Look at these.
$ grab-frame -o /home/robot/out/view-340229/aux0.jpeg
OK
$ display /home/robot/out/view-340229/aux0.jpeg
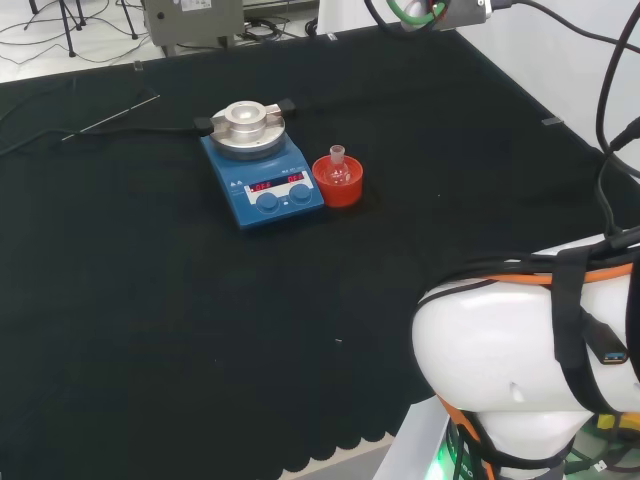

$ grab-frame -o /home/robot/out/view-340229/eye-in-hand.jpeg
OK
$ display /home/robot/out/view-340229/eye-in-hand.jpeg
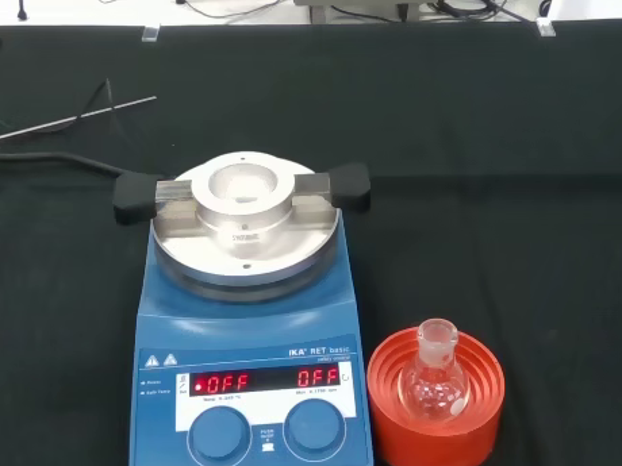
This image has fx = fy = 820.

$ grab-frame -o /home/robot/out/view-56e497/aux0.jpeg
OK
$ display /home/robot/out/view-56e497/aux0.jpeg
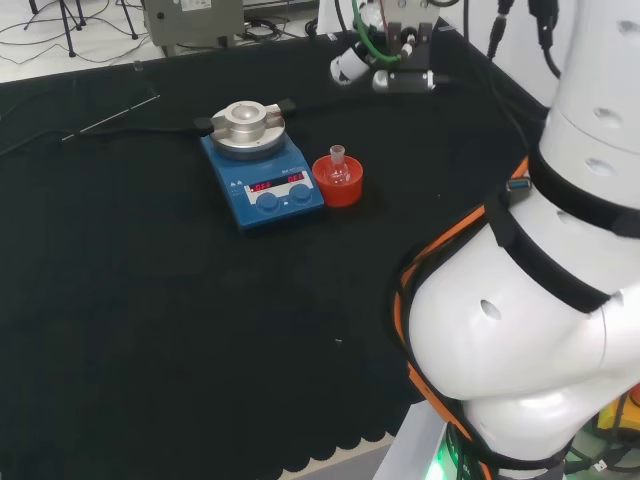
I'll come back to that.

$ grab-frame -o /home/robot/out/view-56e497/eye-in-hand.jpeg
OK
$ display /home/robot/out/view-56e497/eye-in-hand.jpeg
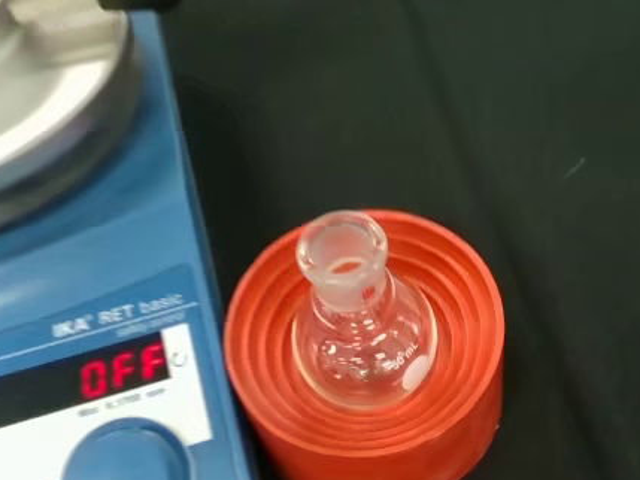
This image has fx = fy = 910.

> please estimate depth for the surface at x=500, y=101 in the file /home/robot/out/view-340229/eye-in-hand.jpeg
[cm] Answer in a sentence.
Measured from the camera, the surface at x=500, y=101 in the file /home/robot/out/view-340229/eye-in-hand.jpeg is 91.2 cm away.
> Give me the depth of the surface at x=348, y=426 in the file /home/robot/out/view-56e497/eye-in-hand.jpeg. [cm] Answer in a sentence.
Seen from the camera, the surface at x=348, y=426 in the file /home/robot/out/view-56e497/eye-in-hand.jpeg lies at a depth of 29.0 cm.
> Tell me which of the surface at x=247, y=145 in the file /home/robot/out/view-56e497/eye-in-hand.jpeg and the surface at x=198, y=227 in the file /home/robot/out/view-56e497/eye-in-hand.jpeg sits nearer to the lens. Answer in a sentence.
The surface at x=247, y=145 in the file /home/robot/out/view-56e497/eye-in-hand.jpeg and the surface at x=198, y=227 in the file /home/robot/out/view-56e497/eye-in-hand.jpeg differ in depth, and the closer of them is the surface at x=198, y=227 in the file /home/robot/out/view-56e497/eye-in-hand.jpeg.
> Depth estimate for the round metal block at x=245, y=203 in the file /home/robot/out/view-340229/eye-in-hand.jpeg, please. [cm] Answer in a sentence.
Seen from the camera, the round metal block at x=245, y=203 in the file /home/robot/out/view-340229/eye-in-hand.jpeg lies at a depth of 59.7 cm.
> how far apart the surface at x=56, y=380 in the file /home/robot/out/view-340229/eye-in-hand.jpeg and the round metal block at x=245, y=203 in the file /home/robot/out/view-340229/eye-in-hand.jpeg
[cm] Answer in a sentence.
Between the surface at x=56, y=380 in the file /home/robot/out/view-340229/eye-in-hand.jpeg and the round metal block at x=245, y=203 in the file /home/robot/out/view-340229/eye-in-hand.jpeg, the distance is 19.6 cm.
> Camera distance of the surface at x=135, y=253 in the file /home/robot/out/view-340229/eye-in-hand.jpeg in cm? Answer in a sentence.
In camera coordinates, the surface at x=135, y=253 in the file /home/robot/out/view-340229/eye-in-hand.jpeg has a depth of 72.9 cm.
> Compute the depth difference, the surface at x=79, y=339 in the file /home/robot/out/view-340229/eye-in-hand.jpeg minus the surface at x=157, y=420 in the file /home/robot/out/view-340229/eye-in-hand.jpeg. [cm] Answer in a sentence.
The distance from the camera to the surface at x=79, y=339 in the file /home/robot/out/view-340229/eye-in-hand.jpeg exceeds that to the surface at x=157, y=420 in the file /home/robot/out/view-340229/eye-in-hand.jpeg by 10.6 cm.
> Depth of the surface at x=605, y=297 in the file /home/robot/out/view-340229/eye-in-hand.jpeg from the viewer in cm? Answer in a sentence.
The z-distance from the camera to the surface at x=605, y=297 in the file /home/robot/out/view-340229/eye-in-hand.jpeg is 68.6 cm.
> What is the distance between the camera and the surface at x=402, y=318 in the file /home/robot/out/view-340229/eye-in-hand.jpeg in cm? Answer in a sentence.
Along the camera's viewing axis, the surface at x=402, y=318 in the file /home/robot/out/view-340229/eye-in-hand.jpeg is 66.9 cm out.
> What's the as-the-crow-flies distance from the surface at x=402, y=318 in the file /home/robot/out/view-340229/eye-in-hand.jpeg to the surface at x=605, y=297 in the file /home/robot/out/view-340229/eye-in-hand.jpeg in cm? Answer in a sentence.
The distance of the surface at x=402, y=318 in the file /home/robot/out/view-340229/eye-in-hand.jpeg from the surface at x=605, y=297 in the file /home/robot/out/view-340229/eye-in-hand.jpeg is about 17.3 cm.
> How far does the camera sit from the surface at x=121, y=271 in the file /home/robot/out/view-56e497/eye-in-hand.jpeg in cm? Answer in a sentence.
The surface at x=121, y=271 in the file /home/robot/out/view-56e497/eye-in-hand.jpeg lies at roughly 31.8 cm from the camera.
